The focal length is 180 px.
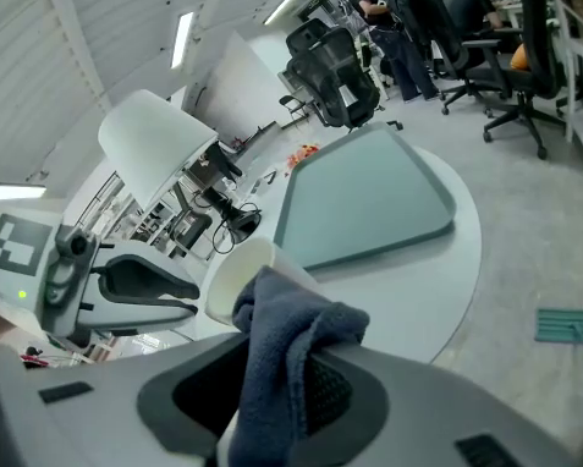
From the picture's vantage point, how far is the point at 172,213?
3253mm

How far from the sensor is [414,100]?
5.731 ft

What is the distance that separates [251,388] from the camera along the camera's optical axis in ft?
0.228

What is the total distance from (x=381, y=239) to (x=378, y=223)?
2.5 centimetres

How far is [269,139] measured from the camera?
450.0cm

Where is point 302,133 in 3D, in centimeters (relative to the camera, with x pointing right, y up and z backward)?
(24.5, 189.7, -333.5)

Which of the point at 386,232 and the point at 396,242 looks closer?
the point at 396,242

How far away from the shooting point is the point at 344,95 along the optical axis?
3.972 ft

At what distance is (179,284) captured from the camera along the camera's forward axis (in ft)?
0.479

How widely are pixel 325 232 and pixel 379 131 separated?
10.88 inches

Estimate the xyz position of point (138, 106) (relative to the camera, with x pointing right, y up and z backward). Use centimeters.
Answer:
(-24.3, 21.6, -21.1)

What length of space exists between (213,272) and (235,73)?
5.279 meters

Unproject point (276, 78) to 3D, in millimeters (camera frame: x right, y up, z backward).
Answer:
(-229, 3596, -3612)

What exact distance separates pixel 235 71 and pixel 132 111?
514.1 cm

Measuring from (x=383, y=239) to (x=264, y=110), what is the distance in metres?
5.177

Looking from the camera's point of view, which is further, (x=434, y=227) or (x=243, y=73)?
(x=243, y=73)

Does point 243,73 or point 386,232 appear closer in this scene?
point 386,232

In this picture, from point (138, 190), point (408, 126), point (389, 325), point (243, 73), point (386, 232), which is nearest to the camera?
point (389, 325)

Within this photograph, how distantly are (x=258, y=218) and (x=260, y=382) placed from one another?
0.366m

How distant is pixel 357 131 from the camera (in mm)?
402

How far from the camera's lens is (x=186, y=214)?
63.42 inches

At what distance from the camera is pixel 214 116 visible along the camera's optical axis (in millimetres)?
4571

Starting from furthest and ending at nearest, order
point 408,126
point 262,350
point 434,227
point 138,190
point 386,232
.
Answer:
point 408,126 → point 138,190 → point 386,232 → point 434,227 → point 262,350
